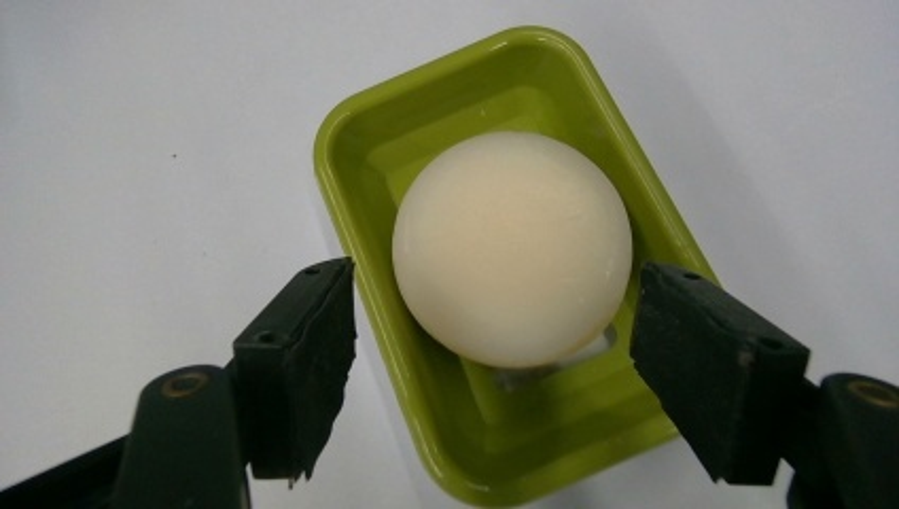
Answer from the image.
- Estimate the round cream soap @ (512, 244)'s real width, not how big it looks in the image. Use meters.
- 0.065 m
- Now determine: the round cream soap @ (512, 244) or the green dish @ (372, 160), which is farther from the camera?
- The green dish
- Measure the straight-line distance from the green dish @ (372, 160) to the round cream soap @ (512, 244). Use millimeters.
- 67 mm
